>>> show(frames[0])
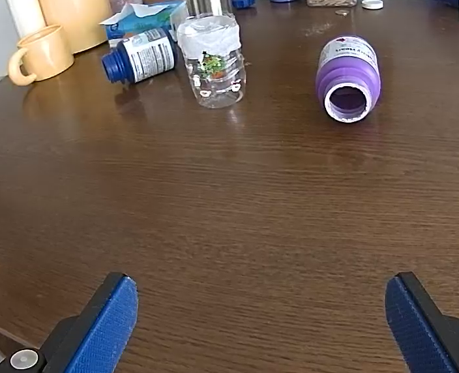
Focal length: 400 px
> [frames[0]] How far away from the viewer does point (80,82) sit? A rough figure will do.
593 millimetres.
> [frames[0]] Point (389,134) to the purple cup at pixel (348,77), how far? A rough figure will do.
66 millimetres.
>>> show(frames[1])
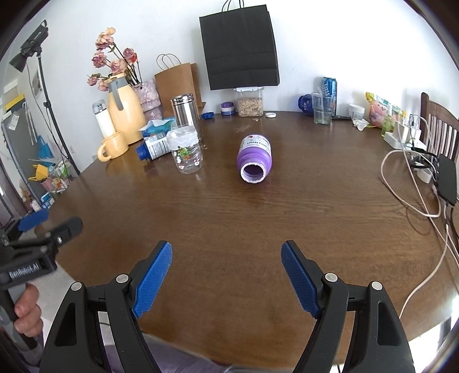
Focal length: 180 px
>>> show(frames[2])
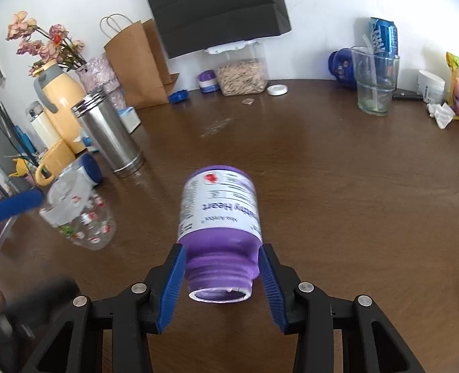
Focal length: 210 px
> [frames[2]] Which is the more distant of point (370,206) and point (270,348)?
Point (370,206).
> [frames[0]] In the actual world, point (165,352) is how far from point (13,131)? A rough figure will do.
427 millimetres.
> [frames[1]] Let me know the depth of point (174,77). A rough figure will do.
614 millimetres.
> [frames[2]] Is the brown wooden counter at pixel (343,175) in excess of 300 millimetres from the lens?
Nope.
